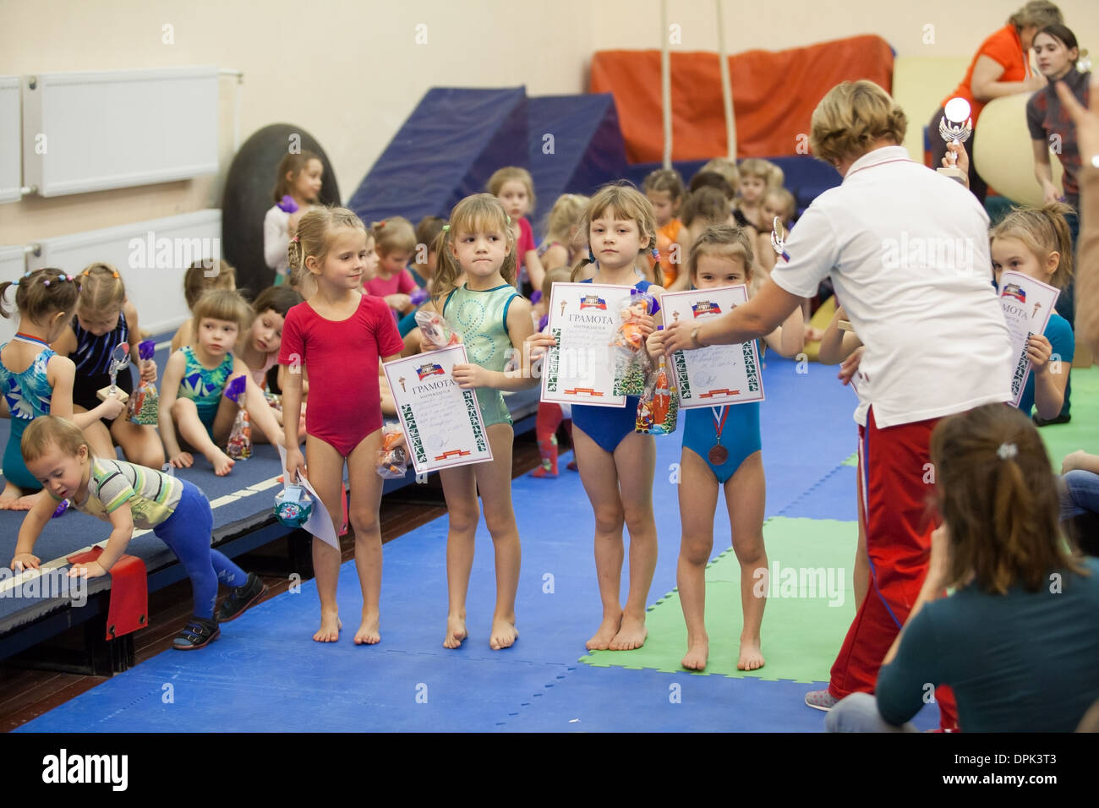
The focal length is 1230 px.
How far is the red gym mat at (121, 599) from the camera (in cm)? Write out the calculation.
Edges: (95, 546), (135, 631)
Actual size ~ 31.3 cm
Size in the image = sqrt((135 - 95)**2 + (631 - 546)**2) = 94 px
Distance = focal length * actual size / size in the image = 1230 * 31.3 / 94 = 409.6 cm
